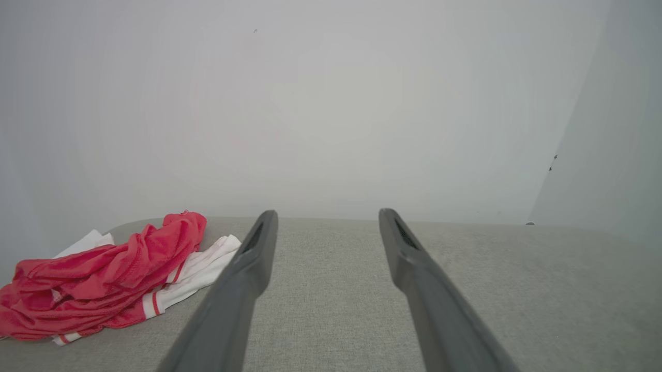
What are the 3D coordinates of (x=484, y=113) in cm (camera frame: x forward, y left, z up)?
(61.1, -38.0, 15.7)

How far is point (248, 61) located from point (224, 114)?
119 mm

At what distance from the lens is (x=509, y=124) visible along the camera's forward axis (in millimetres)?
631

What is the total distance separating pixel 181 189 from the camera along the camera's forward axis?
0.576 metres

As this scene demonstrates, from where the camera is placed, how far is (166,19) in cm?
46.0

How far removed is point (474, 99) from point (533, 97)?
167mm

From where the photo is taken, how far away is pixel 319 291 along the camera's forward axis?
301 millimetres

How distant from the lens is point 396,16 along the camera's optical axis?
51.1cm

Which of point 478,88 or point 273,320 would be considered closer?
point 273,320

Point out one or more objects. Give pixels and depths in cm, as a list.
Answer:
- garment [98, 279]: 22.5 cm

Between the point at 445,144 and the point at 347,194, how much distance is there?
27.2 cm

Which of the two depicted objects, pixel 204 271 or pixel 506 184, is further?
pixel 506 184

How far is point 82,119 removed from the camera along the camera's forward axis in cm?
49.9

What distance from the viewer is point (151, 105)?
0.507 meters

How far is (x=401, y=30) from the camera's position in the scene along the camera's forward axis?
1.711ft

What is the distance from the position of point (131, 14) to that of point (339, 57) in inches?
15.66

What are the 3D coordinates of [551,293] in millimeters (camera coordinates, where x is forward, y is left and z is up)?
(308, -283, -148)

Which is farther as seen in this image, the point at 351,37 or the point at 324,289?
the point at 351,37
